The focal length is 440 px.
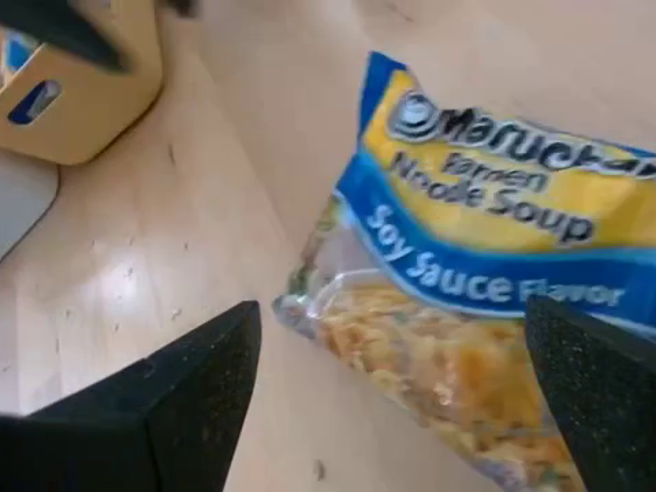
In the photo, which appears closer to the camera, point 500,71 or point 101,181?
point 500,71

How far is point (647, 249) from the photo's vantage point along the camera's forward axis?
0.350 feet

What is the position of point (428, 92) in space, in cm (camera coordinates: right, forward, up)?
(4.6, 20.1, 7.0)

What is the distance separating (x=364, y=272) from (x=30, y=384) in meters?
0.290

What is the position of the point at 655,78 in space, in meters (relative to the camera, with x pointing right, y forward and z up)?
(0.115, 0.148, 0.059)

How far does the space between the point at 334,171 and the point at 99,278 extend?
19.1 cm

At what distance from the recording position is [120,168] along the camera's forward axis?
1.107ft

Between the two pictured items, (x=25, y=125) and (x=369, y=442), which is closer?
(x=369, y=442)

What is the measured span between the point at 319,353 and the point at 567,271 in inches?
4.30

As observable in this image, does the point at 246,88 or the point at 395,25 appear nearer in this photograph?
the point at 395,25

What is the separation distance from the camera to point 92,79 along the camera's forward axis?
0.294m

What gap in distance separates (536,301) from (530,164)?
4.6cm

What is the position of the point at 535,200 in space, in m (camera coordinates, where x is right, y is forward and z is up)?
(0.057, 0.120, 0.013)

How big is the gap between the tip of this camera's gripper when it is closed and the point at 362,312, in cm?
3.3

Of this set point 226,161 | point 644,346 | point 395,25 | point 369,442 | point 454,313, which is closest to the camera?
point 644,346

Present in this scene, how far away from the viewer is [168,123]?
1.046 ft

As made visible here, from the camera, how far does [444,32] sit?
8.14 inches

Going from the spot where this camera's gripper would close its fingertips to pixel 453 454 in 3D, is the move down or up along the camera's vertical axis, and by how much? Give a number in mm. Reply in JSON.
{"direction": "down", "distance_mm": 51}

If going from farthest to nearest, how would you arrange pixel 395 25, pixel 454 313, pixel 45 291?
pixel 45 291, pixel 395 25, pixel 454 313

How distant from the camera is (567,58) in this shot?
0.169m

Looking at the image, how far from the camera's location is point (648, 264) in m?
0.106

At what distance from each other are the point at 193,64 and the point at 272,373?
0.238 metres

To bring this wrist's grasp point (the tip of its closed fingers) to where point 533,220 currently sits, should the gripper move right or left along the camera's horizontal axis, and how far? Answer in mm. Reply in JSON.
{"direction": "right", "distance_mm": 40}

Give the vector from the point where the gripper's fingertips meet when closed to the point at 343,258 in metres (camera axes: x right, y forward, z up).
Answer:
(-0.010, 0.044, 0.014)

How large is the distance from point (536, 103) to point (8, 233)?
0.406 metres

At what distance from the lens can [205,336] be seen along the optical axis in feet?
0.273

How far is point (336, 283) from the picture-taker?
151 mm
